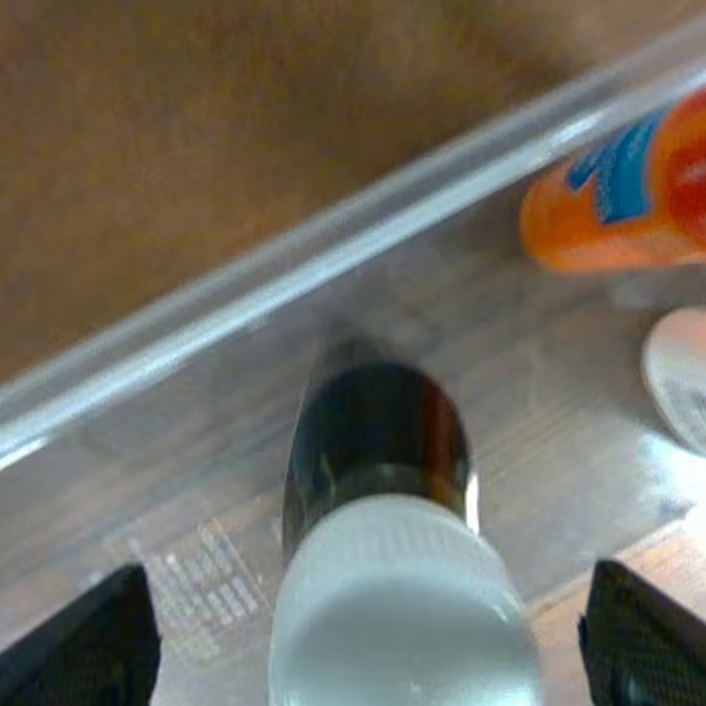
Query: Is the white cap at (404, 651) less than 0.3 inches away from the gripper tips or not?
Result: no
